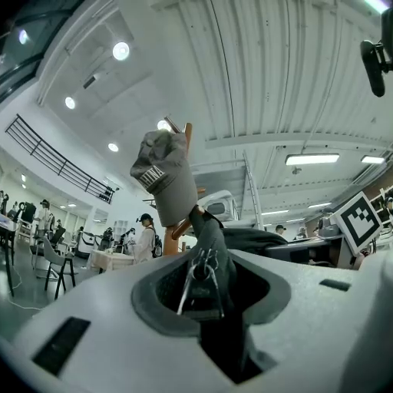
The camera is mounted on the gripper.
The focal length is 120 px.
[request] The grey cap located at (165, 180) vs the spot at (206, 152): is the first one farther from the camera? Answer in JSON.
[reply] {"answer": false}
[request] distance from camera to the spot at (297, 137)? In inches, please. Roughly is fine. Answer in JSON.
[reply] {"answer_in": 53}
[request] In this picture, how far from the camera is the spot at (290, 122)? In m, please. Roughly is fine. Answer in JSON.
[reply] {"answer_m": 1.25}
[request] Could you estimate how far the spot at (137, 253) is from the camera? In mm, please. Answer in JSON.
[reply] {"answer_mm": 1668}
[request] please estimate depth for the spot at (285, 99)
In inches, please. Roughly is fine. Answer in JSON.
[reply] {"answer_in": 38}
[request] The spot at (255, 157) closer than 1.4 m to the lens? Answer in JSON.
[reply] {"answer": false}
